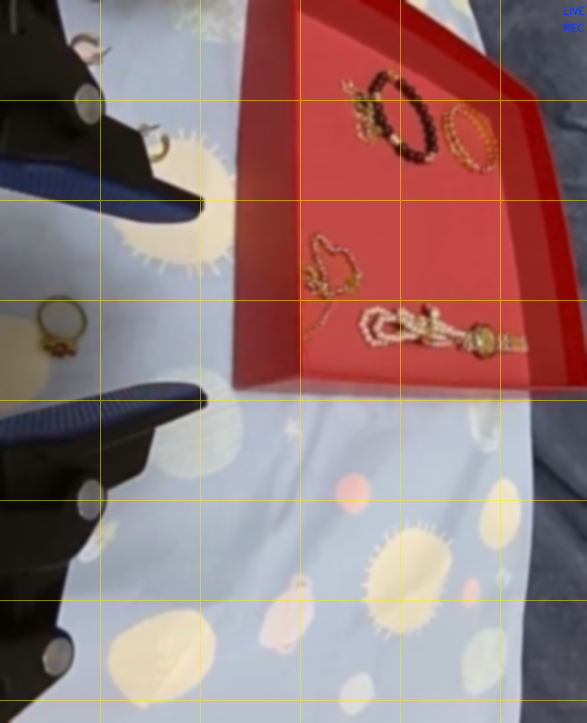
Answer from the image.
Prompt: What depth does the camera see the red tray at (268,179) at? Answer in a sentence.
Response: The distance between the lens and the red tray at (268,179) is 219 millimetres.

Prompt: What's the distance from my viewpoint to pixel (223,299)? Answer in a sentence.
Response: Looking through the camera, pixel (223,299) is about 235 millimetres away.

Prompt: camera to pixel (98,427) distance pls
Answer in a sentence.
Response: The photo places pixel (98,427) at a depth of 88 millimetres.

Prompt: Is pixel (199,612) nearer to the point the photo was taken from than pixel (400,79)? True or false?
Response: true

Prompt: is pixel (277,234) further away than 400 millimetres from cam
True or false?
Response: false

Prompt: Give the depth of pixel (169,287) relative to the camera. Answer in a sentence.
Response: The z-distance from the camera to pixel (169,287) is 221 millimetres.

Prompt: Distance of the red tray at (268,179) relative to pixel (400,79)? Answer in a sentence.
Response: The distance of pixel (400,79) from the red tray at (268,179) is about 175 millimetres.

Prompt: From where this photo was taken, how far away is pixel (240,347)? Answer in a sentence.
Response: The distance from the camera to pixel (240,347) is 227 millimetres.

